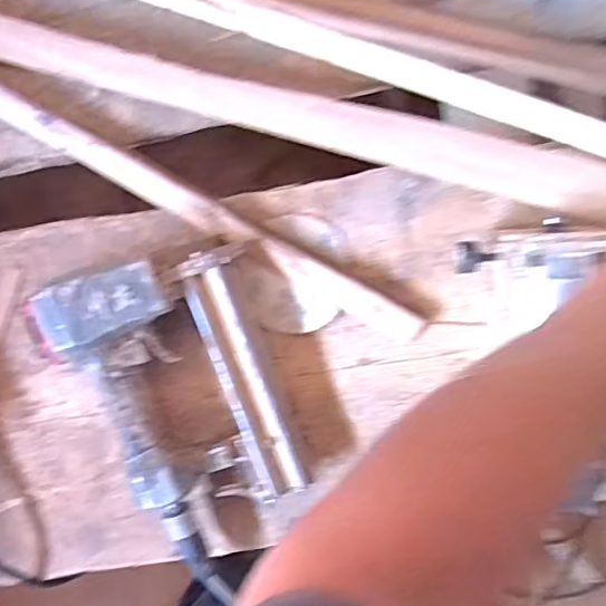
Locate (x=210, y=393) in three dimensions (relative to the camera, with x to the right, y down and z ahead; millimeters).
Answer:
(-79, 77, 527)

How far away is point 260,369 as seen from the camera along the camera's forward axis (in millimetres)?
497

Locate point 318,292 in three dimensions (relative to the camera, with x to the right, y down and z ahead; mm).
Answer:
(12, -8, 514)

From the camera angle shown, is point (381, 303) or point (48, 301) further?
point (381, 303)

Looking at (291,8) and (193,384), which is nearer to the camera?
(291,8)

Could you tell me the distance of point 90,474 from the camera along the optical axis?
545 mm

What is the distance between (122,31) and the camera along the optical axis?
1.627ft

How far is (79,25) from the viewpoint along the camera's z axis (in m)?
0.494

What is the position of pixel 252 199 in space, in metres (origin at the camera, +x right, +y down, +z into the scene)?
(-0.042, -0.085, 0.509)

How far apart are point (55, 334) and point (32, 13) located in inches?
10.37

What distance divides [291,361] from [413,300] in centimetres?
11.4

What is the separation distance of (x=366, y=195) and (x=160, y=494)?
290mm

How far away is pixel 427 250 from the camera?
1.707 ft

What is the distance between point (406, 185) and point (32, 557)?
1.510 feet

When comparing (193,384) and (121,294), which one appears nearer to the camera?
(121,294)

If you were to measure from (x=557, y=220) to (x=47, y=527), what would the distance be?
49.3 cm

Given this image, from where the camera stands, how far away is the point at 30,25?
466 millimetres

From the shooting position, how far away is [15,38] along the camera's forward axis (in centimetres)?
46.9

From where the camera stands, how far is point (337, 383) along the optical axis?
0.530 m

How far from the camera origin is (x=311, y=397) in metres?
0.538

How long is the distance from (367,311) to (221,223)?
139mm
